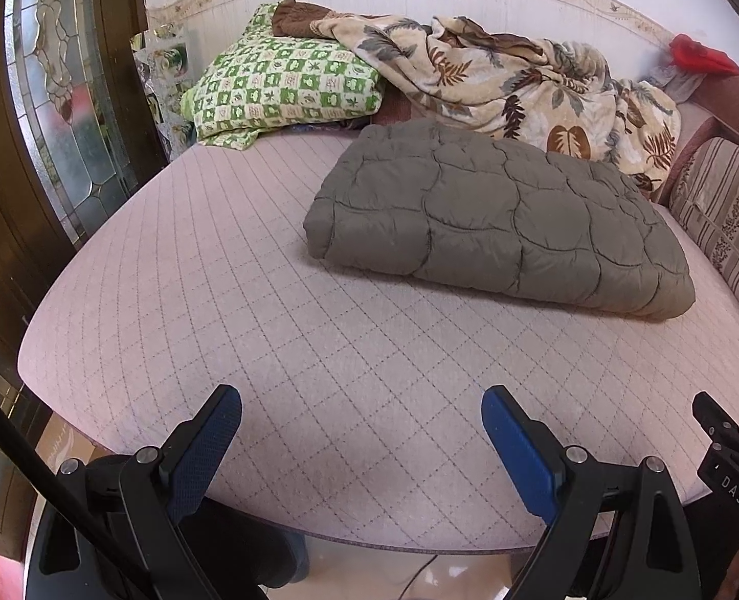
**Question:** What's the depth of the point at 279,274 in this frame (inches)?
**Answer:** 14.3

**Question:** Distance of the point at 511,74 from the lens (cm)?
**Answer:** 53.8

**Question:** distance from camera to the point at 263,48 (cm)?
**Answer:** 55.7

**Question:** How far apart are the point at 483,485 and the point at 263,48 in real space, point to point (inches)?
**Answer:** 35.8

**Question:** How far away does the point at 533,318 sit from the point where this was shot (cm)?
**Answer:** 32.2

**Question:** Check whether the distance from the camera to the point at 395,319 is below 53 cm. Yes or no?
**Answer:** Yes

